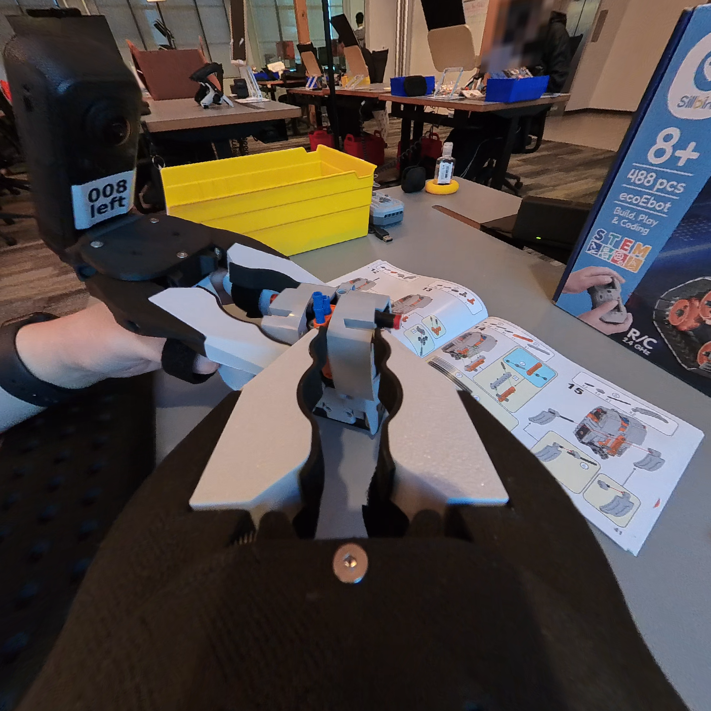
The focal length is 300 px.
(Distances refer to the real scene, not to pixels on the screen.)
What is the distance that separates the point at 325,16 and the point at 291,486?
11.256ft

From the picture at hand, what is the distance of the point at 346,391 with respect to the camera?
0.175 metres

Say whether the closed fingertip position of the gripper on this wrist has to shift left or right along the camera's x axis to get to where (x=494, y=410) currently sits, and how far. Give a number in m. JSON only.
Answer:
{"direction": "right", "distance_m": 0.112}

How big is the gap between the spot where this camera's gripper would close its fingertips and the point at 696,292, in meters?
0.273

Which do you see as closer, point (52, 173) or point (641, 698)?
point (641, 698)

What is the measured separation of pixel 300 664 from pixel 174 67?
2.896 m

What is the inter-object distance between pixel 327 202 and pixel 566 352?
0.354 meters

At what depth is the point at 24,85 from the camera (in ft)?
0.383

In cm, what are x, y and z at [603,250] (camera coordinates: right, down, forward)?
(22.9, -9.8, 27.6)

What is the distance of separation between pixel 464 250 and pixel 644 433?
317 mm

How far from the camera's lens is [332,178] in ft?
1.335

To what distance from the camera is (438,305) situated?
0.316 meters

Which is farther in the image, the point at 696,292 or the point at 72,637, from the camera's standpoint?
the point at 696,292

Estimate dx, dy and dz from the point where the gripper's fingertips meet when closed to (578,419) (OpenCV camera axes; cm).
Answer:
(17.5, 6.3, 7.9)

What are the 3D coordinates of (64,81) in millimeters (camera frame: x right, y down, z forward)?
(-112, -105, 115)

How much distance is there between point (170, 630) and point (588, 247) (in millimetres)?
377

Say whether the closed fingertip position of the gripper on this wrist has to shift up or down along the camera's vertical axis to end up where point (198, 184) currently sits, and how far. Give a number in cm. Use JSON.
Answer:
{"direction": "up", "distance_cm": 27.5}

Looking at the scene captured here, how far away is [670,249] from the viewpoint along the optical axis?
0.232 m

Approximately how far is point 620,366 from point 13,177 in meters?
5.234

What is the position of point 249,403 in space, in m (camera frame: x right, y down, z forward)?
(-0.032, 0.014, 0.089)

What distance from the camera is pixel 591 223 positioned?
10.99 inches

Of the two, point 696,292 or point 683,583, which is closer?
point 683,583

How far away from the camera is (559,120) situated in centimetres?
470.1

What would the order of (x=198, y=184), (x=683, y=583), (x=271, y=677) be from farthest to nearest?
1. (x=198, y=184)
2. (x=683, y=583)
3. (x=271, y=677)

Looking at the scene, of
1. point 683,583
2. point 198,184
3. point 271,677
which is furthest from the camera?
point 198,184

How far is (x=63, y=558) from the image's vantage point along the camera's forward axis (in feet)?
0.537

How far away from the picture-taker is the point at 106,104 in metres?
0.131
